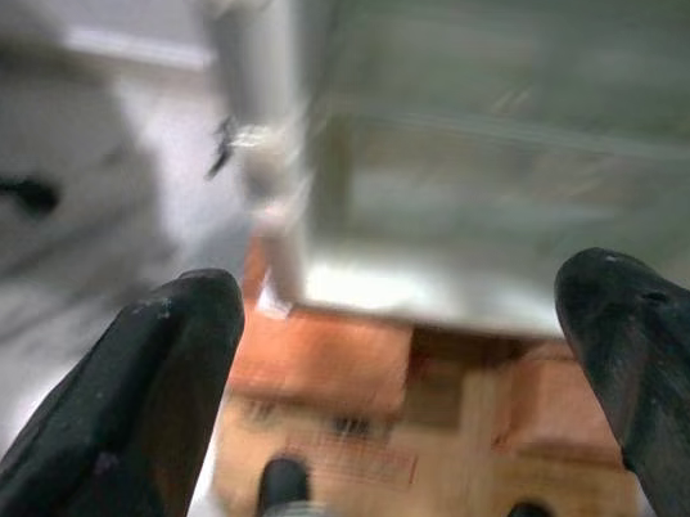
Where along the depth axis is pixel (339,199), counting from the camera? About 50.4 cm.
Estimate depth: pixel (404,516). About 66.8 cm.
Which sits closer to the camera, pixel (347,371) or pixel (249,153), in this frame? Pixel (249,153).
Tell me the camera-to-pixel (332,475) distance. About 68.1 cm.
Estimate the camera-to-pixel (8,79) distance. About 90.5 cm.
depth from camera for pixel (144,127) About 88.5 cm.
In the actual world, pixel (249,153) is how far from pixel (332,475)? About 52.8 cm.
